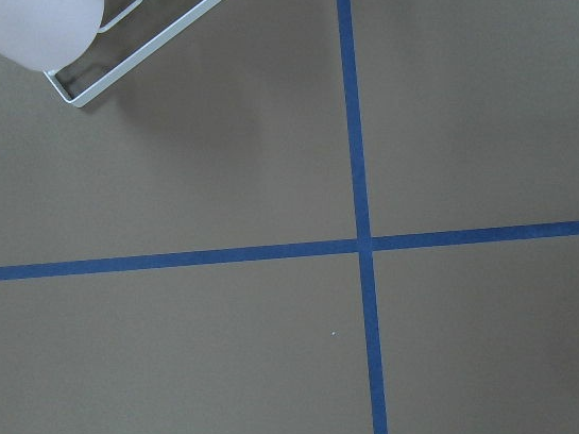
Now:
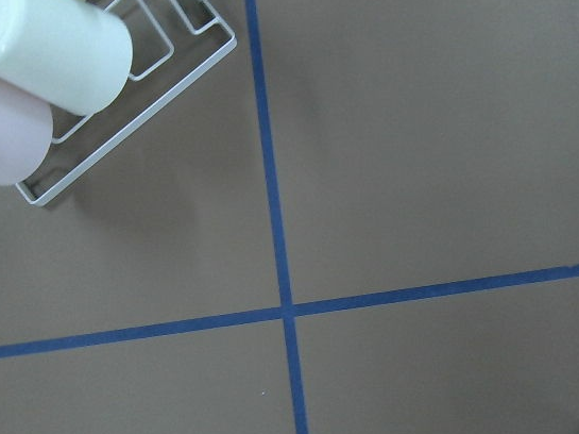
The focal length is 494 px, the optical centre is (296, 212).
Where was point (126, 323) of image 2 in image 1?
[177, 249]
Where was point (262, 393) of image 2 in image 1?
[332, 334]
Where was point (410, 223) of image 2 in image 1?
[513, 150]
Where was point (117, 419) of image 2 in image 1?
[164, 356]
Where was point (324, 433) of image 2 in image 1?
[400, 381]
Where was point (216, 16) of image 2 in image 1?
out of view
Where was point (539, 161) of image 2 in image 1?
out of view
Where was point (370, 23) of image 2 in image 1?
out of view
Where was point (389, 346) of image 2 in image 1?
[479, 288]
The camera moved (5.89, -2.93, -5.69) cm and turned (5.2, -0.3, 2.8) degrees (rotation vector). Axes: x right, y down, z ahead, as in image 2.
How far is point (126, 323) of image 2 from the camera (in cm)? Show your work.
In image 1: (177, 249)
Lens distortion: small
Corrected for the turn = (177, 249) rotated by (-5.2, 0.3, -2.8) degrees = (181, 300)
Shift in x = 181 - 126 = 55 px
Pixels from centre = 181 - 296 = -115 px
Depth = (focal length * move right - pixels from centre * move ahead) / shift = (494 * 5.89 - (-115) * (-5.69)) / 55 = (2909.66 - 654.35) / 55 = 2255.31 / 55 = 41.0 cm
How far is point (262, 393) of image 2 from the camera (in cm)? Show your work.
In image 1: (332, 334)
Lens distortion: small
Corrected for the turn = (332, 334) rotated by (-5.2, 0.3, -2.8) degrees = (343, 381)
Shift in x = 343 - 262 = 81 px
Pixels from centre = 343 - 296 = 47 px
Depth = (focal length * move right - pixels from centre * move ahead) / shift = (494 * 5.89 - 47 * (-5.69)) / 81 = (2909.66 - (-267.43)) / 81 = 3177.09 / 81 = 39.2 cm
